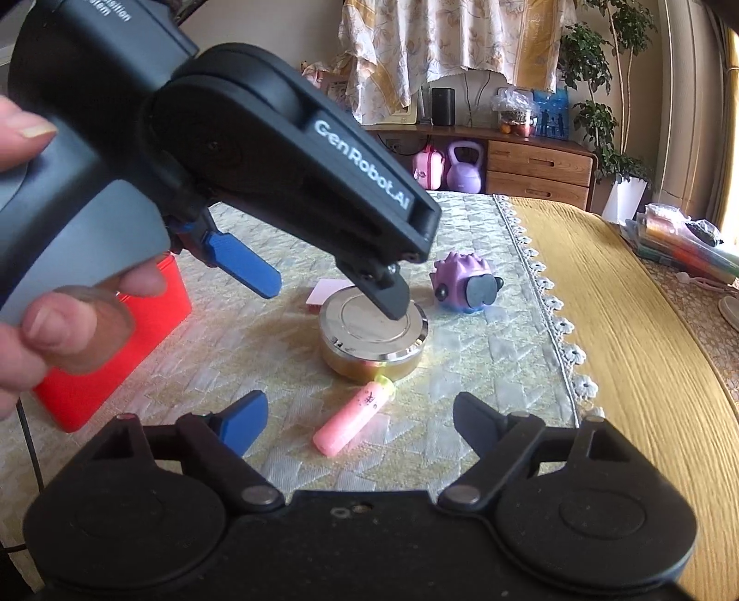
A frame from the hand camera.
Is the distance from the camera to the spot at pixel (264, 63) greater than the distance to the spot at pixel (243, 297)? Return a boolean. false
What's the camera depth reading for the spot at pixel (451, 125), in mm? 1574
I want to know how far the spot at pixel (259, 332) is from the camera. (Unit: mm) 281
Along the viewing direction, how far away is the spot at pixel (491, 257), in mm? 364
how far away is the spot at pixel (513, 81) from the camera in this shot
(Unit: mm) 1281
